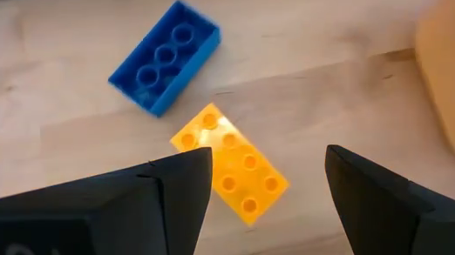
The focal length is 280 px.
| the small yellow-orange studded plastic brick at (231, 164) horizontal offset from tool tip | left by 17 mm |
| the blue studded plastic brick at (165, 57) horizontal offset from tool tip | left by 58 mm |
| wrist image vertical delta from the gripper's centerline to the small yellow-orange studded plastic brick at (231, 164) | down by 25 mm |
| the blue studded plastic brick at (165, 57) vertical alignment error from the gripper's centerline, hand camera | up by 27 mm |
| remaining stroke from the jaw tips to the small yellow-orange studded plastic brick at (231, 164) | 39 mm |
